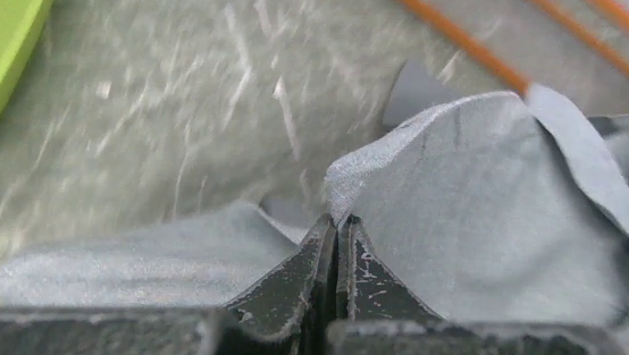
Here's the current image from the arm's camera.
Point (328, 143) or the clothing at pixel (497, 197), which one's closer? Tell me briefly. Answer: the clothing at pixel (497, 197)
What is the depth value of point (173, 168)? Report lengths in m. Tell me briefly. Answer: Around 0.50 m.
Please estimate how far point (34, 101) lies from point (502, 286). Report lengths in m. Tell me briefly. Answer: Estimated: 0.46 m.
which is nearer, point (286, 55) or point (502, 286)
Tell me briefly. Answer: Closer: point (502, 286)
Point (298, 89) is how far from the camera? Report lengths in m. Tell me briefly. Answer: Depth: 0.56 m.
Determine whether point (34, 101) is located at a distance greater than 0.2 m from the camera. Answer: Yes
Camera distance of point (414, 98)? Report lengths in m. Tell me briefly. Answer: About 0.60 m.
